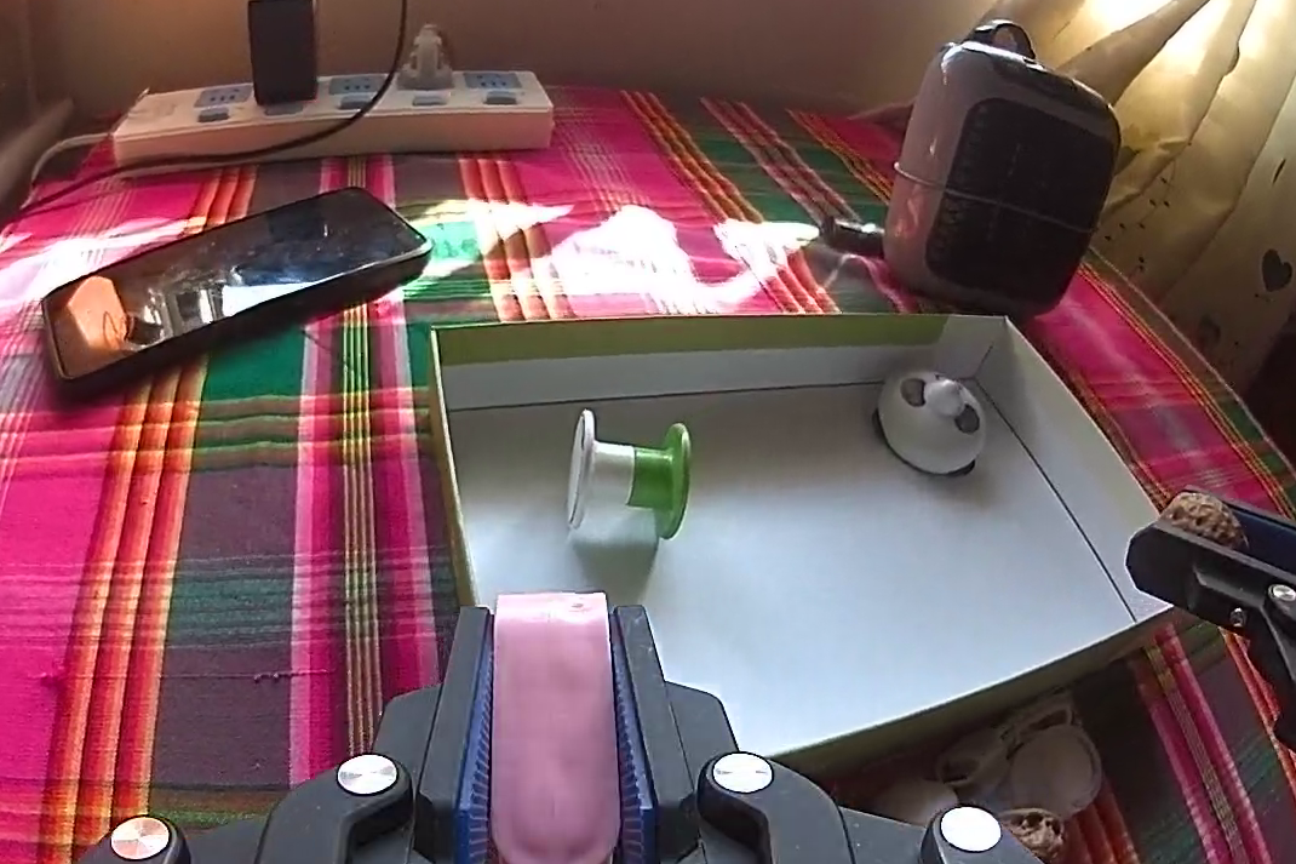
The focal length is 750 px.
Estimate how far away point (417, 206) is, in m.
0.344
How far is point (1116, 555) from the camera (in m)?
0.218
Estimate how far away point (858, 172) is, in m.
0.454
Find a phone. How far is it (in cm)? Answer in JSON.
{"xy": [275, 269], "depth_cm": 28.0}
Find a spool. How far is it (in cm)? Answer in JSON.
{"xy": [605, 471], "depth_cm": 20.3}
